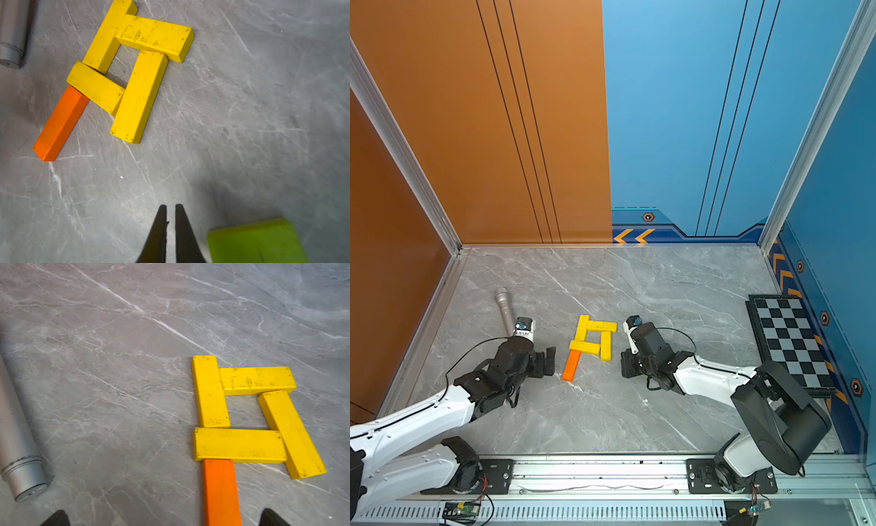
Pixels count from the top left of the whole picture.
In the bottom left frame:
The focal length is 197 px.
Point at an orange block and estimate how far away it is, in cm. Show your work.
Position in the image: (223, 522)
Edges: (205, 523), (241, 520)
Apparent span = √((241 − 205)² + (523 − 520)²) = 36 px
Real span ≈ 3.2 cm
Distance = focal length × real span ÷ apparent span = 197 × 3.2 ÷ 36 = 17.5 cm
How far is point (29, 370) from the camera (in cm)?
24.0
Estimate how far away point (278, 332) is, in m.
0.293
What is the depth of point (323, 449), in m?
0.217
